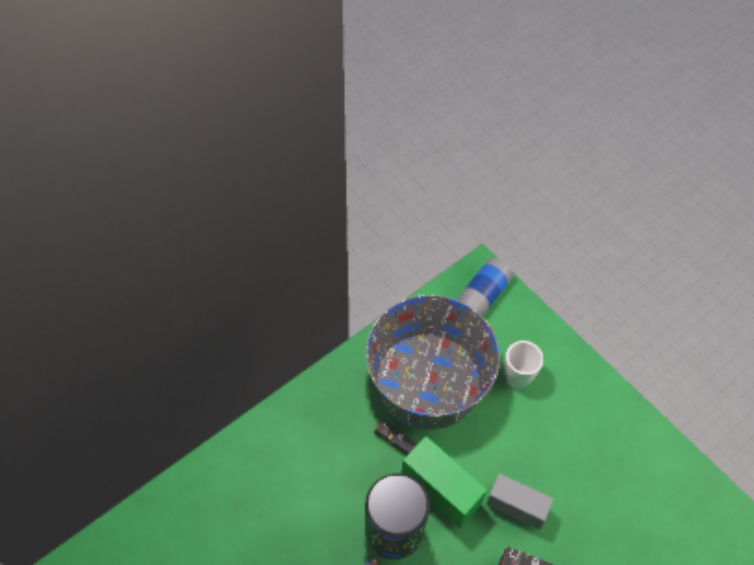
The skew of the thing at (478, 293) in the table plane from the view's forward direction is 35°.
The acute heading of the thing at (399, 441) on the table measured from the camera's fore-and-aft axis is 56°.
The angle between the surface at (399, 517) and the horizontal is 0°.
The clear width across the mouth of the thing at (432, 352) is 7 inches.
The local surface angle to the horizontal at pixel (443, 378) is 0°.
